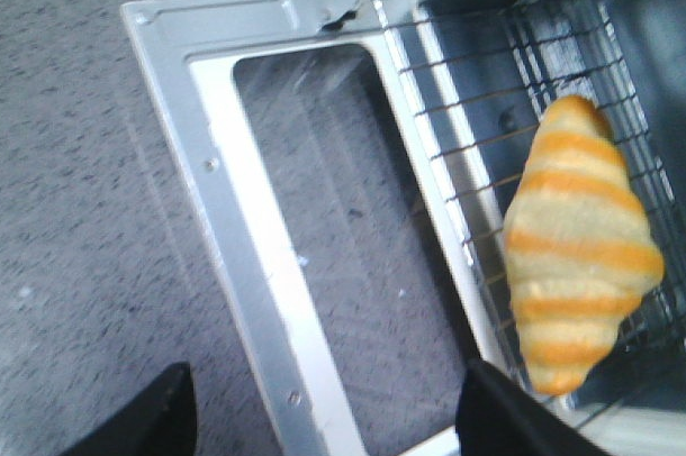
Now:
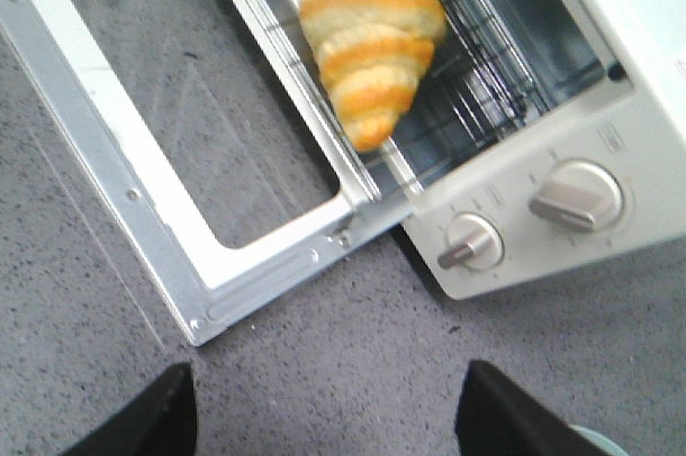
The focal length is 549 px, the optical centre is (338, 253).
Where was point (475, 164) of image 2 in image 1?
[657, 427]
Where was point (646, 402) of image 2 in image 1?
out of view
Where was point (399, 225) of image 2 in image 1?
hidden
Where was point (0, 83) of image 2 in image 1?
[172, 234]
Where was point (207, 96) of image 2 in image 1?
[365, 258]
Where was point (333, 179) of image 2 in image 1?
[471, 361]
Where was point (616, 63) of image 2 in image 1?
out of view
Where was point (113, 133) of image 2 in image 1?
[287, 328]
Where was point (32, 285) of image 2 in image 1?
out of view
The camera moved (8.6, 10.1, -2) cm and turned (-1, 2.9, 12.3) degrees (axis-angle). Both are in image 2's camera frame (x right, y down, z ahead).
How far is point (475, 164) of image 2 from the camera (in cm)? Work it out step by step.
In image 1: (657, 427)
Lens distortion: small
With the camera's turn undone = (657, 427) rotated by (1, -2.9, -12.3) degrees = (647, 345)
Disparity in y = 345 − 164 = 181 px
Pixels from centre = 345 − 253 = 92 px
Depth = (focal length × move down − pixels from centre × move ahead) ÷ disparity = (549 × 10.1 − 92 × (-2)) ÷ 181 = (5544.9 − (-184)) ÷ 181 = 5728.9 ÷ 181 = 31.7 cm
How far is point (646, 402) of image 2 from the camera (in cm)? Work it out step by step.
In image 1: out of view, so can't triangulate
Depth ≈ 46.6 cm
